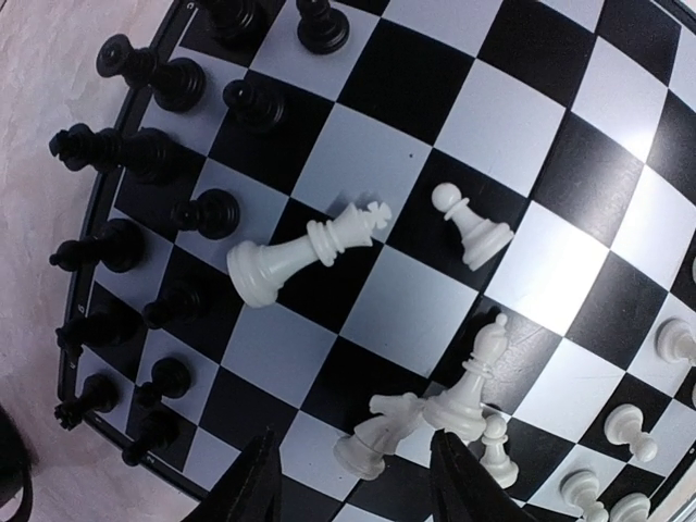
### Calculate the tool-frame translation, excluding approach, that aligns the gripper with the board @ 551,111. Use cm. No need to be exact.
right 6 / up 8

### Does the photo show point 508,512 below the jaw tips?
yes

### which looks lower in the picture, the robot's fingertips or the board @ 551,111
the robot's fingertips

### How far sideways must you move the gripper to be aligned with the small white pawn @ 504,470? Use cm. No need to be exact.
right 5

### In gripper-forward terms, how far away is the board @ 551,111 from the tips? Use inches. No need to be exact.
2

